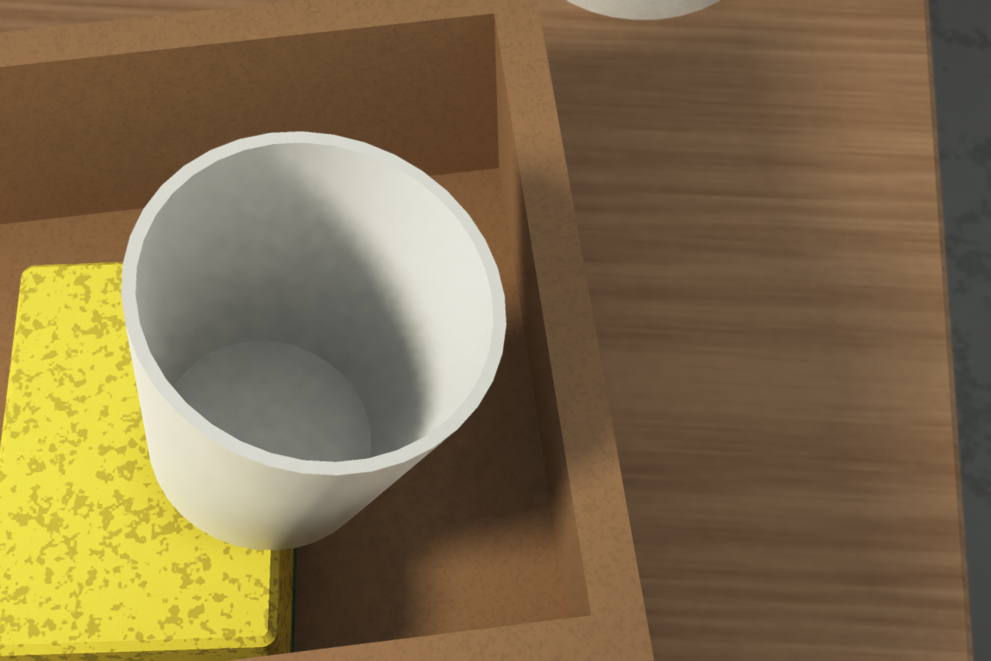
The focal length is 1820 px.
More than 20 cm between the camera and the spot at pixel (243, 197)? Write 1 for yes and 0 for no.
1
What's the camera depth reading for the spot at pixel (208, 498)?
42.2 cm
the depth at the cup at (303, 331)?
47.4 cm
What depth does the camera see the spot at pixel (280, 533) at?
43.7 cm
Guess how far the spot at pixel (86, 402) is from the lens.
47.7 cm
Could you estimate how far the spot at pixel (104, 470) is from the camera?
46.7 cm
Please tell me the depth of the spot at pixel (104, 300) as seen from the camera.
49.3 cm
